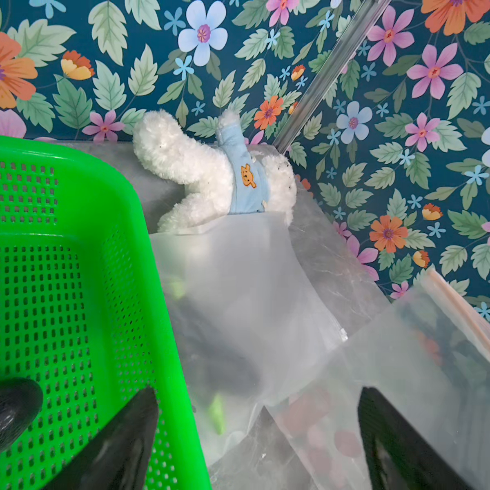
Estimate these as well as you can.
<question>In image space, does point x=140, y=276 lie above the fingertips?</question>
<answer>Yes.</answer>
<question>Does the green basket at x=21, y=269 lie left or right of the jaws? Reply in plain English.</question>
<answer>I'd say left.</answer>
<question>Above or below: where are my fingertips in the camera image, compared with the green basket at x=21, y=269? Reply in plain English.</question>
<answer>In the camera image, the fingertips are below the green basket at x=21, y=269.</answer>
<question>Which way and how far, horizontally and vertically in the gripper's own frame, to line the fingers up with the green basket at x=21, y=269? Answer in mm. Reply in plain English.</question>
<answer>Move the gripper 253 millimeters left and 62 millimeters down.</answer>
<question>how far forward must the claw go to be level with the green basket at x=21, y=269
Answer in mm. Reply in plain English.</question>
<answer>184 millimeters forward.</answer>
